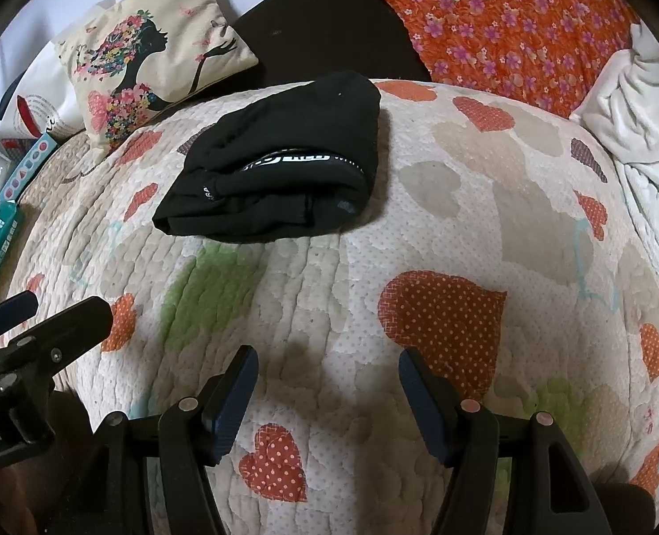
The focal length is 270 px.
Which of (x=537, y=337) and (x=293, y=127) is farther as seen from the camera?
(x=293, y=127)

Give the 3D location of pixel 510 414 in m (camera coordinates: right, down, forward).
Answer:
(0.108, 0.086, 0.118)

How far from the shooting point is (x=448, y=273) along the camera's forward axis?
16.8 centimetres

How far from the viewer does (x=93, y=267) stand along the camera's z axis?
0.24 metres

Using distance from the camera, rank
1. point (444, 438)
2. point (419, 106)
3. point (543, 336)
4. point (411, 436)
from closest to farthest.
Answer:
point (444, 438), point (411, 436), point (543, 336), point (419, 106)

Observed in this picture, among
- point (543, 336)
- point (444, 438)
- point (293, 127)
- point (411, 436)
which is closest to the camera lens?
point (444, 438)

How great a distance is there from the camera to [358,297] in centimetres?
16.5

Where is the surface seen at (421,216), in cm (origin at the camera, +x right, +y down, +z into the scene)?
(6.9, -3.8, 19.4)

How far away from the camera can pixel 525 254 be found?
0.565 ft

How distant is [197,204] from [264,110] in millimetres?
124

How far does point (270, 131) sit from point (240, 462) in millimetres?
228

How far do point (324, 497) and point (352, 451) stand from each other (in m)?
0.03

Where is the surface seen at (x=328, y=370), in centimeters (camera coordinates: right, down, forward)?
(-0.1, 5.7, 14.4)

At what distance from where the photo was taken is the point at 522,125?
0.26 m

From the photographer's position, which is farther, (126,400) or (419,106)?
(419,106)

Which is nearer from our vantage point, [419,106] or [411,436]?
[411,436]

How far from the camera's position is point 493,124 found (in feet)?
0.87

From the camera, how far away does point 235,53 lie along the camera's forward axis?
1.208 ft

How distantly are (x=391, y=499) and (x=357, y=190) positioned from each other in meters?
0.17

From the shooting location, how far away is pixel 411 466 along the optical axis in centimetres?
10.9

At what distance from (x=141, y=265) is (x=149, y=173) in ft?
0.59

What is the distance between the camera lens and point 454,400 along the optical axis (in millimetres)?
73

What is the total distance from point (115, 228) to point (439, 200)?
14.38 inches
